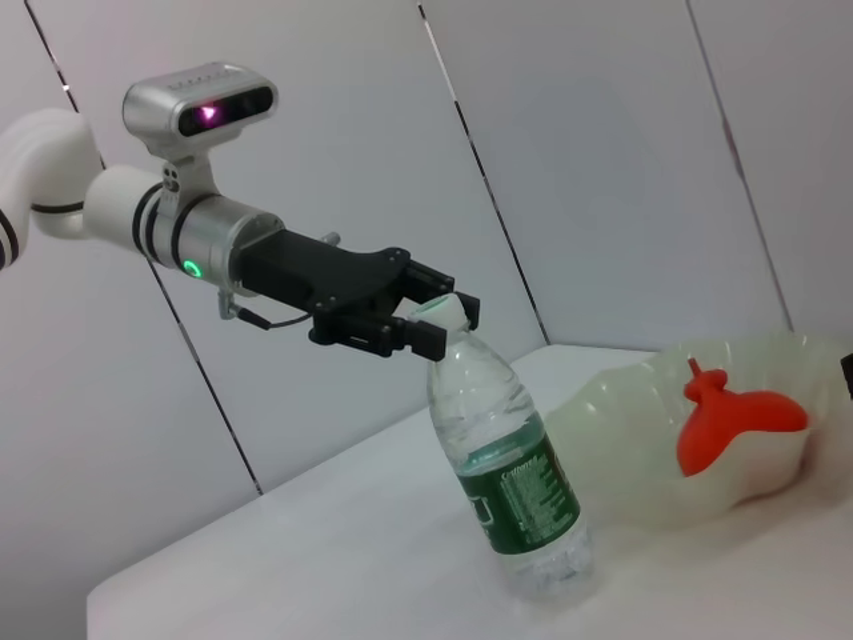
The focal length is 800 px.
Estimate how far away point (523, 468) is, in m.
0.467
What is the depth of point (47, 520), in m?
0.835
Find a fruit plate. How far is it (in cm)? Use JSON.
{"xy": [615, 434], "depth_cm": 61.9}
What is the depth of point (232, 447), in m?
0.909
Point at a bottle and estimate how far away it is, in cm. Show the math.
Location: (489, 427)
Edges: (428, 302), (568, 590)
Apparent size = sqrt((568 - 428)^2 + (590 - 302)^2) = 320 px
Real size ≈ 19.4 cm
Distance from the camera = focal length * real size / apparent size = 800 * 19.4 / 320 = 48.5 cm
